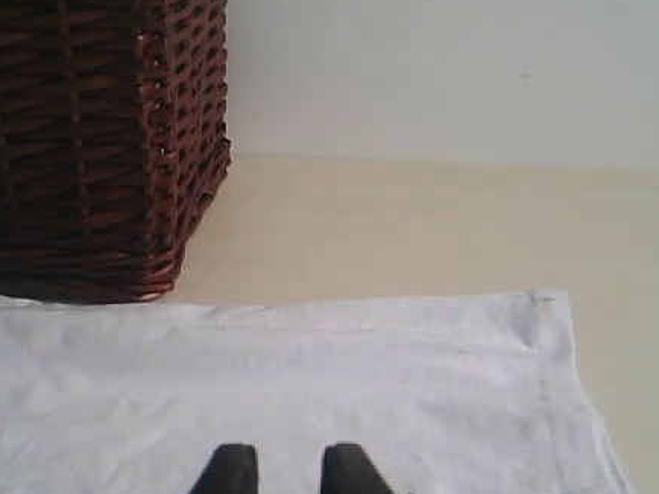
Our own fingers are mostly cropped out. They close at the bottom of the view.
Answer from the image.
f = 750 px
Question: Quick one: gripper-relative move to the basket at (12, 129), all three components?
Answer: left 14.8 cm, up 0.9 cm, forward 32.3 cm

